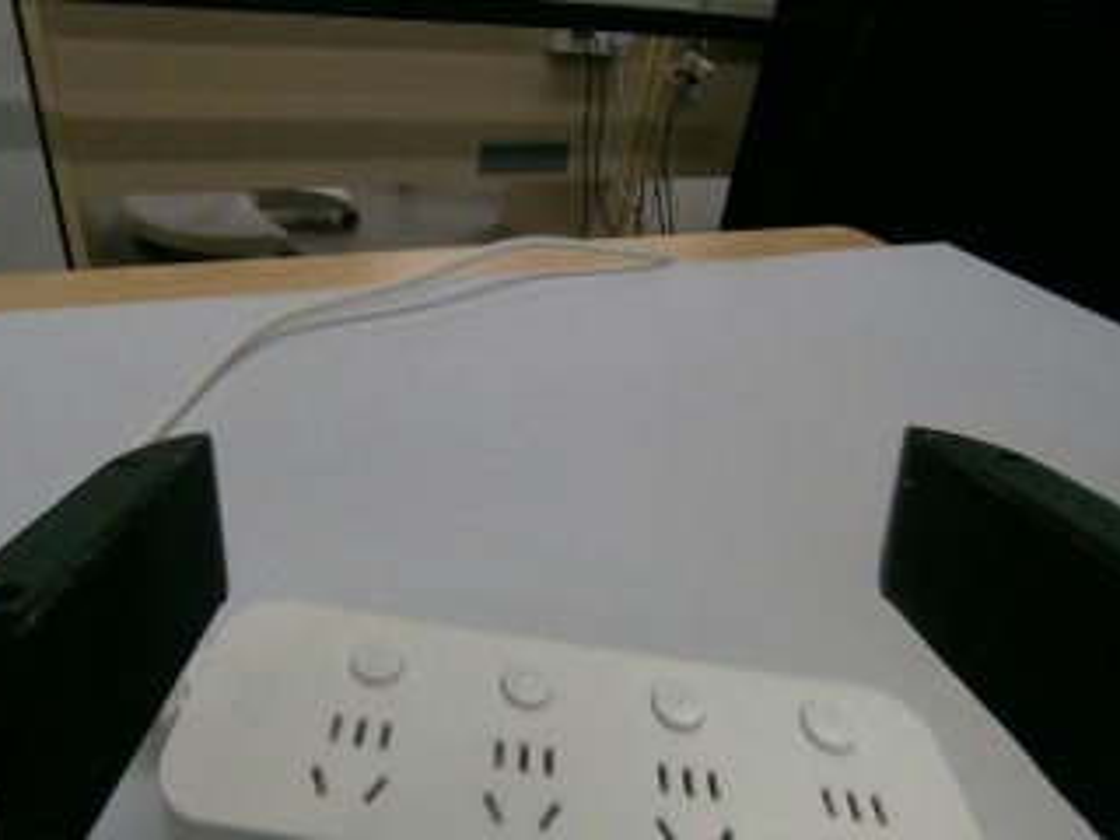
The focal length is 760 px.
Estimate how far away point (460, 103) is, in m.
1.466
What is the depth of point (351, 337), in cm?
42.3
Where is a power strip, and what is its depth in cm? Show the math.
Pixel: (372, 726)
Endpoints: (180, 720), (918, 720)
Size in pixels = 918 - 180 = 738 px
Actual size ≈ 20.1 cm
Distance from the camera = focal length × actual size / size in pixels = 760 × 20.1 / 738 = 20.7 cm
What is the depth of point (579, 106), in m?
1.552
